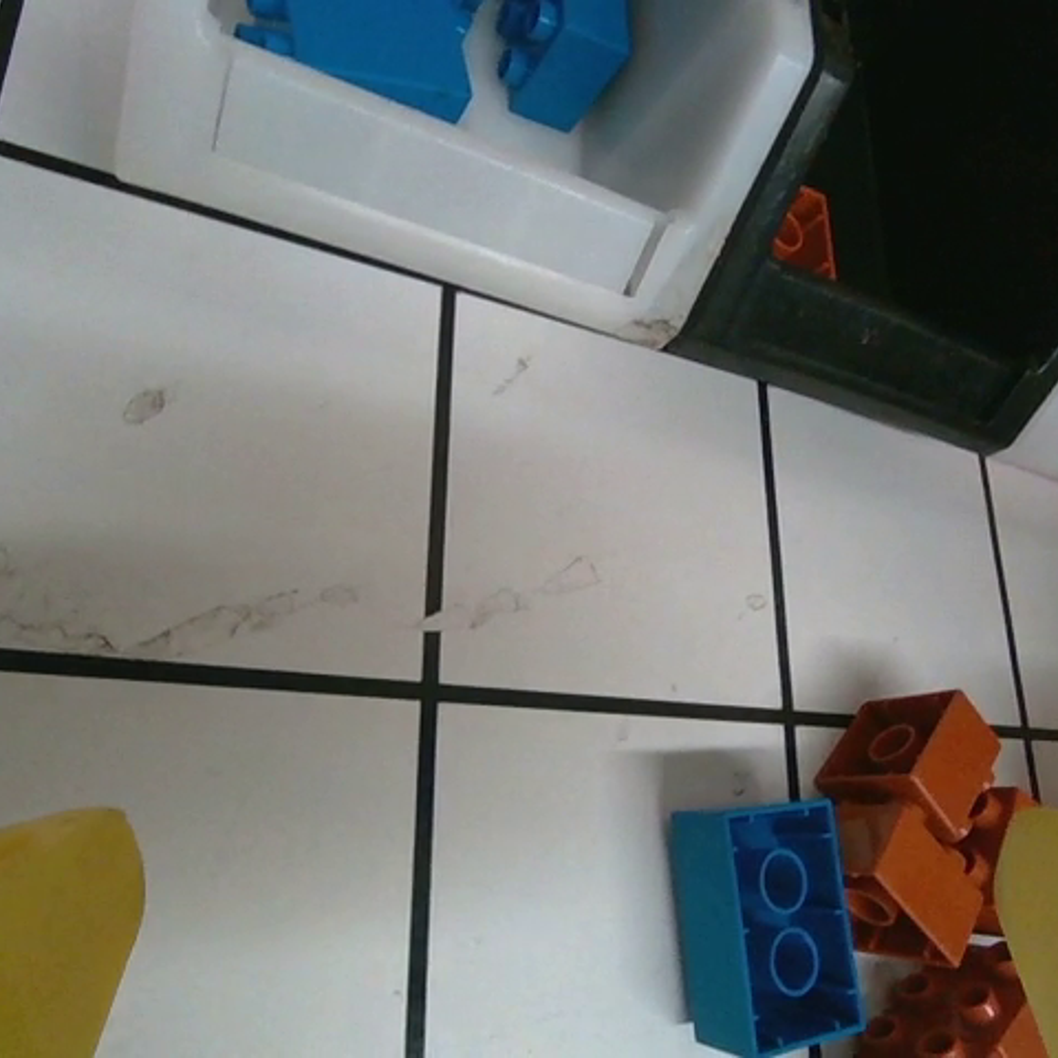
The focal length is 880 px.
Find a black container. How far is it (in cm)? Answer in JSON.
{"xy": [970, 170], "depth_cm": 27.7}
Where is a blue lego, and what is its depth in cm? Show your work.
Position in the image: (761, 902)
Edges: (682, 940), (848, 915)
Span in the image = √((848 − 682)² + (940 − 915)²) = 168 px
Actual span ≈ 3.6 cm
Depth = focal length × actual span ÷ span in the image = 880 × 3.6 ÷ 168 = 18.9 cm
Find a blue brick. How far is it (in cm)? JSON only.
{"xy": [397, 49], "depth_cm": 18.3}
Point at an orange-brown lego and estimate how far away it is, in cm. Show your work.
Position in the image: (922, 750)
Edges: (849, 727), (991, 781)
Span in the image = √((991 − 849)² + (781 − 727)²) = 152 px
Actual span ≈ 3.7 cm
Depth = focal length × actual span ÷ span in the image = 880 × 3.7 ÷ 152 = 21.4 cm
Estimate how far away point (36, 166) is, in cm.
17.3
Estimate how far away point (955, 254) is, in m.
0.28
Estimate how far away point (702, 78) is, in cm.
19.4
